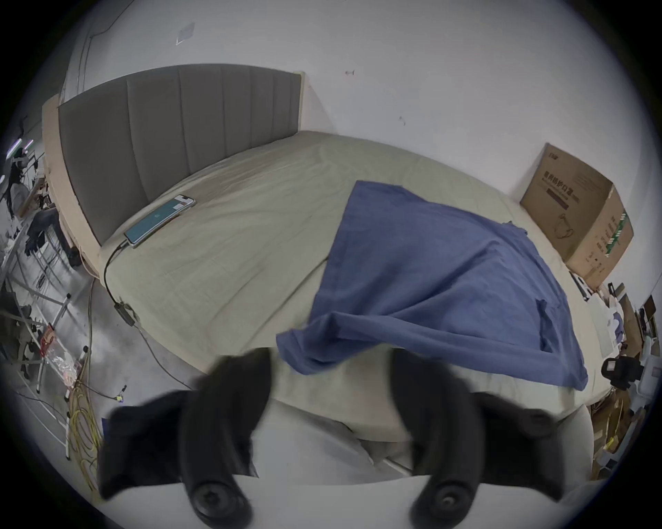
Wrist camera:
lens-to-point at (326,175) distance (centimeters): 47.7
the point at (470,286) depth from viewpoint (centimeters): 24.1
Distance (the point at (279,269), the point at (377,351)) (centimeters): 15.2
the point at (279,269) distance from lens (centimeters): 24.4
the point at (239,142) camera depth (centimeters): 57.7
